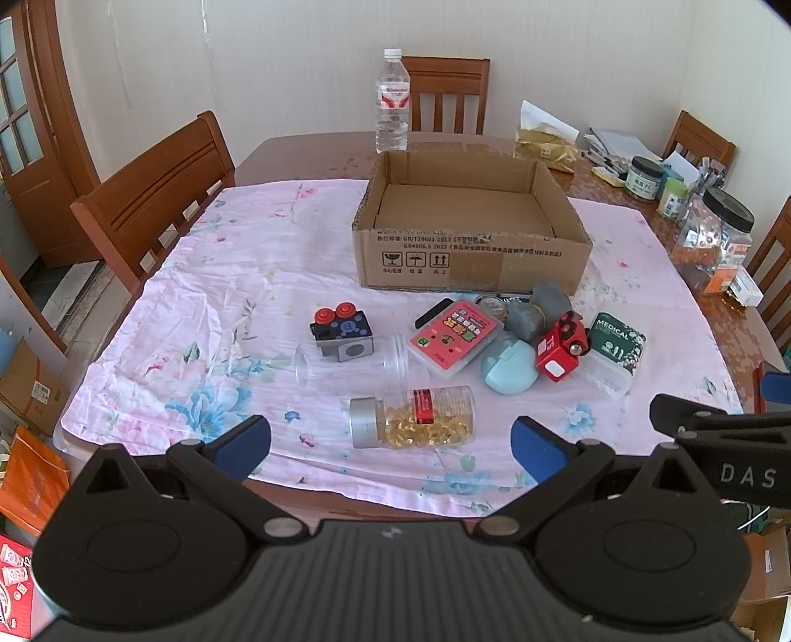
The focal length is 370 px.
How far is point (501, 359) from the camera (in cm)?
31.3
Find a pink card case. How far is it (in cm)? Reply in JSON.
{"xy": [454, 339], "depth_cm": 33.2}
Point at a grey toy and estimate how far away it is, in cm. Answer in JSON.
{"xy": [539, 309], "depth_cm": 33.0}
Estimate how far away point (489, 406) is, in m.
0.305
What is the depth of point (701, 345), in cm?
33.8
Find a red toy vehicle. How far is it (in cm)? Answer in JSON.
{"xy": [564, 348], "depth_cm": 28.7}
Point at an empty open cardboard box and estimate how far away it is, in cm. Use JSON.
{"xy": [470, 257], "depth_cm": 36.3}
